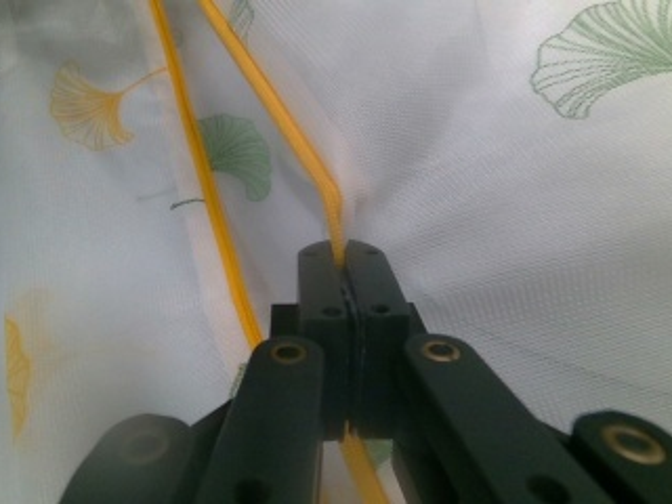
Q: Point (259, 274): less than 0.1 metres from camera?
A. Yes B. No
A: B. No
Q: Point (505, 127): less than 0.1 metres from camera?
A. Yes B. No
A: B. No
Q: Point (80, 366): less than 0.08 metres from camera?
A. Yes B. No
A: B. No
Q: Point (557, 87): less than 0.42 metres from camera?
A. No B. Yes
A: B. Yes
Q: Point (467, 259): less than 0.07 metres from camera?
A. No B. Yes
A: A. No
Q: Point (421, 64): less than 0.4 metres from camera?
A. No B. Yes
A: B. Yes
